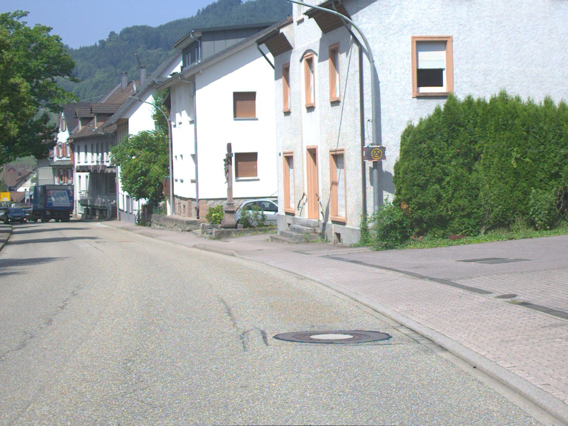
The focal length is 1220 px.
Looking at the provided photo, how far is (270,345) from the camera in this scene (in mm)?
12441

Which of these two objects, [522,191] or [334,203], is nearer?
[522,191]

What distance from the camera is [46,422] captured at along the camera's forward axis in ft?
27.0

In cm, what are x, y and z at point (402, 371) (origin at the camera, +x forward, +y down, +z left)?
(1054, 136, -103)

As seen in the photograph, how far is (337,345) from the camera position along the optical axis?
40.8 ft

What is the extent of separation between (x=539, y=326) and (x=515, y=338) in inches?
34.8

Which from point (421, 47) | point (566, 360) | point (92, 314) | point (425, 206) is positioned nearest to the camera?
point (566, 360)

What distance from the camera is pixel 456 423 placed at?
8.13 meters

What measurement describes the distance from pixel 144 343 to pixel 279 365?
2147 mm

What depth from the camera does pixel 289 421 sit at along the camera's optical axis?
8.28 metres

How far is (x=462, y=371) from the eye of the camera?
10.5 m

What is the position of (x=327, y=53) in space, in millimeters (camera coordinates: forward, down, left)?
(39753, -5199, -1417)

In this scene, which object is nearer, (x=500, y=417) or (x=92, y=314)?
(x=500, y=417)

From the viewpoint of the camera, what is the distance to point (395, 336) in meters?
13.2

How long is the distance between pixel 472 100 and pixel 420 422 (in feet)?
78.3

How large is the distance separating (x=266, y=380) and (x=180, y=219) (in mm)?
56455

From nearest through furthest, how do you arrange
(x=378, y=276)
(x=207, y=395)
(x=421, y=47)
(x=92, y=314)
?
(x=207, y=395)
(x=92, y=314)
(x=378, y=276)
(x=421, y=47)

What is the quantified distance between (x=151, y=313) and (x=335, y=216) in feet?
77.4

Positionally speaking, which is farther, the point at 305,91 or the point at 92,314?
the point at 305,91

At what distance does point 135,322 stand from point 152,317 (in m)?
0.57

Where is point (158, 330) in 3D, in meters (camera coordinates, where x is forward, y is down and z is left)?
(13.87, 1.33, 1.43)

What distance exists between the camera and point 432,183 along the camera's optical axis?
30.4 metres

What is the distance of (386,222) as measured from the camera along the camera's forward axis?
31.1 meters
